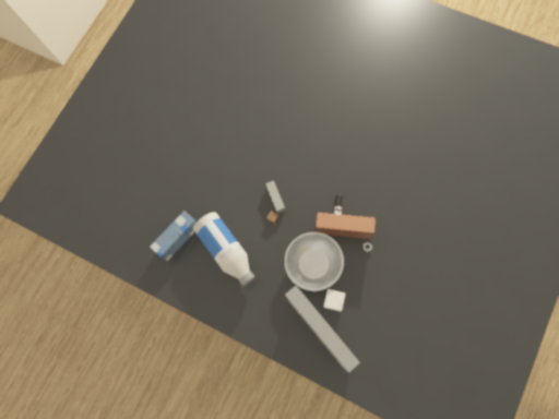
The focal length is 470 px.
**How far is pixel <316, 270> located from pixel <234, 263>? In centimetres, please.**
17

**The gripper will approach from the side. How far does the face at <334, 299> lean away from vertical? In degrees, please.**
90

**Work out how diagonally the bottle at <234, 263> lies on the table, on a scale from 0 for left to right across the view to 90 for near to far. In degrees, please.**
53

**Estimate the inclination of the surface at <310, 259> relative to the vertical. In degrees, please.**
90

